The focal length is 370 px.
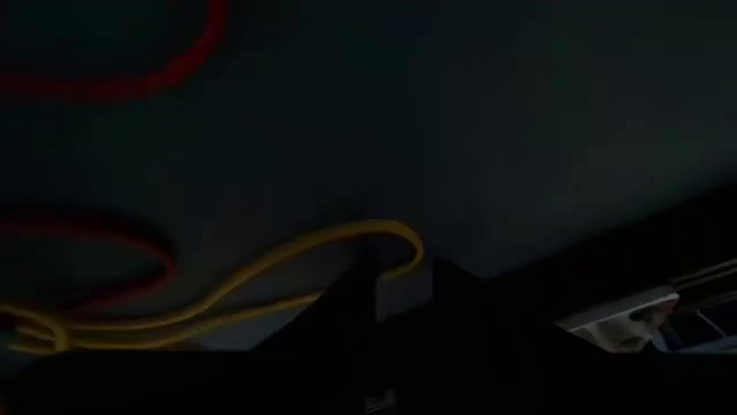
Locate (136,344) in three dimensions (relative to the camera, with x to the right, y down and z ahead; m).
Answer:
(-0.066, 0.037, 0.103)

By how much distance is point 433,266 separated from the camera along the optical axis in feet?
0.359

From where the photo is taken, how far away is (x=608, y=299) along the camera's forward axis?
12.7cm

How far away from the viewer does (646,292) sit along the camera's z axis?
12.3 cm

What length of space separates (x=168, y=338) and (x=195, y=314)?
1.4 cm

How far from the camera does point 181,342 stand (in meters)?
0.111

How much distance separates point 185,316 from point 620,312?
0.134m

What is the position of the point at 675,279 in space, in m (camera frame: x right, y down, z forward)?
(0.099, 0.023, 0.121)

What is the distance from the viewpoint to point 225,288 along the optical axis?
3.63 inches

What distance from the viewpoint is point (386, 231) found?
0.297 feet

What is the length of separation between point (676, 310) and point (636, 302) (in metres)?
0.015

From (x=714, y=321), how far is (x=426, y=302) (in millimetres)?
103

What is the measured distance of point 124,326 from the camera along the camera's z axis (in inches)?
3.78

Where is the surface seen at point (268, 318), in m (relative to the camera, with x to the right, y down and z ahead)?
(-0.031, 0.033, 0.112)

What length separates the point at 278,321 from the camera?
11.4 centimetres

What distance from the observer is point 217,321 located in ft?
0.349

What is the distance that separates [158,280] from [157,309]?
16 mm
